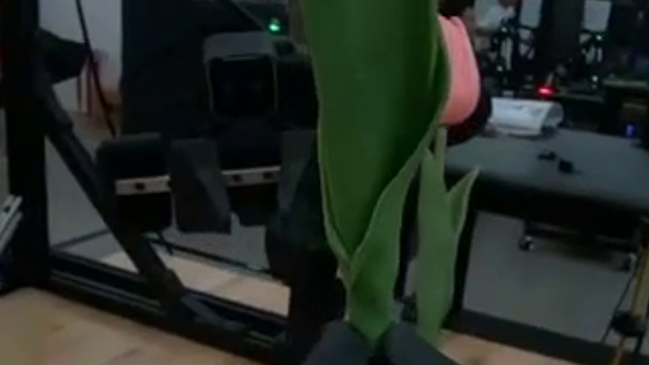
Which is closer to the camera if you compare the spot at <357, 17> and the spot at <183, 197>? -> the spot at <357, 17>
What is the distance between the camera and the spot at <558, 303> (centimeters)? -> approximately 289.3cm
Kindly provide the distance between the spot at <183, 197> and the spot at <254, 142>. (Unit: centimeters) -> approximately 5.7cm
Out of the spot at <25, 80> and the spot at <643, 126>, which is closer in? -> the spot at <25, 80>
From where this photo was taken, how far away is the spot at <485, 293> (centimeters)? -> approximately 296.6cm
What's the distance to the spot at <254, 142> from the camera position (centimeters)? -> approximately 41.9cm
I'm wondering how far the spot at <25, 80> is from the spot at <357, 17>. (Unit: centimeters) -> approximately 68.1cm
